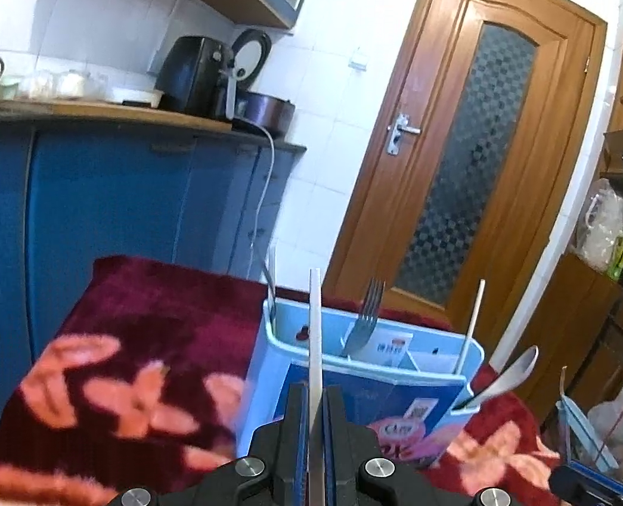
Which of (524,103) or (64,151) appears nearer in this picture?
(64,151)

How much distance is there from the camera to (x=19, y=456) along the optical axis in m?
0.162

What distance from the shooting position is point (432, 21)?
129.1cm

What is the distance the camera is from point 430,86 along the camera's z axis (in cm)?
136.3

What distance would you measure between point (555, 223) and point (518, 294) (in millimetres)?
356

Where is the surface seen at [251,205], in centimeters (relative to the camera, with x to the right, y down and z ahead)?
(-21.9, -17.8, 134.2)

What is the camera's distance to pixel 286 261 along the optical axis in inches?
67.48

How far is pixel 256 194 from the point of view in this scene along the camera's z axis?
4.405 feet

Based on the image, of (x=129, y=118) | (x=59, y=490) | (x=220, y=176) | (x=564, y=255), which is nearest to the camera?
(x=59, y=490)

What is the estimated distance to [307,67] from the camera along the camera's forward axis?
1.499 meters

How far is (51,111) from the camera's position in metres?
0.416

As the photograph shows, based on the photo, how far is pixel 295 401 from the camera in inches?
4.09

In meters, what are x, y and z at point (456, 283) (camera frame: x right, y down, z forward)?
(0.632, 0.122, 1.513)

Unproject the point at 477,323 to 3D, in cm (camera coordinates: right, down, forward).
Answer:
(74.9, 30.4, 151.6)

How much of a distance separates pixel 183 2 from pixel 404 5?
3.000 feet

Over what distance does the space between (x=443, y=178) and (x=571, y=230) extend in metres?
0.595

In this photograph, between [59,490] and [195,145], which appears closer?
[59,490]

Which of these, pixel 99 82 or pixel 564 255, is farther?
pixel 564 255

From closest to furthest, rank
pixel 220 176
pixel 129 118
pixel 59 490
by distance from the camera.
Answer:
pixel 59 490 → pixel 129 118 → pixel 220 176

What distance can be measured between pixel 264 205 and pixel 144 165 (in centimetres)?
77.4

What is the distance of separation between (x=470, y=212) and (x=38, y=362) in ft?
4.989

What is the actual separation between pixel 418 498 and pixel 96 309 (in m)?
0.390

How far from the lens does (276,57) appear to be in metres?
1.521
